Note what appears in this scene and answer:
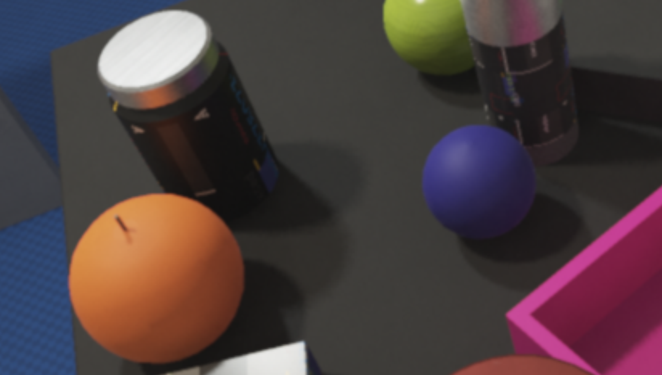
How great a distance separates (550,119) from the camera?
1.644 ft

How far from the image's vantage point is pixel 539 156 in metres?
0.519

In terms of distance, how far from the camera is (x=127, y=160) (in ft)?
2.040

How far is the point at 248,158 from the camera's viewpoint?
0.536 meters

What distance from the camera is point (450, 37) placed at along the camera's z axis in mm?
549

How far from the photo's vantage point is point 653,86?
503 mm
